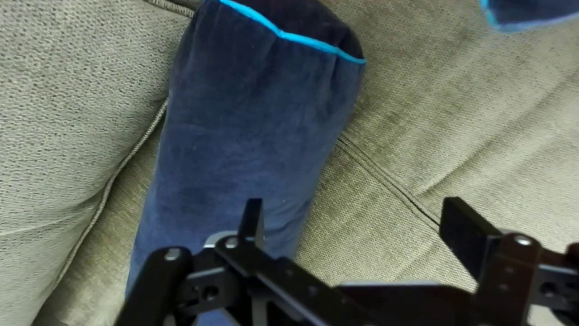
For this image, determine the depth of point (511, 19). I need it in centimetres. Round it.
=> 12 cm
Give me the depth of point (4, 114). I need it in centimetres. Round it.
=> 23 cm
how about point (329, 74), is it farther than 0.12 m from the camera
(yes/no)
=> yes
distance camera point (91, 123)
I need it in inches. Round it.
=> 12 in
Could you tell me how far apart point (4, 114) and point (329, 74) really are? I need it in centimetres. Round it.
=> 23 cm
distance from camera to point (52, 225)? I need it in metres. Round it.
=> 0.35 m
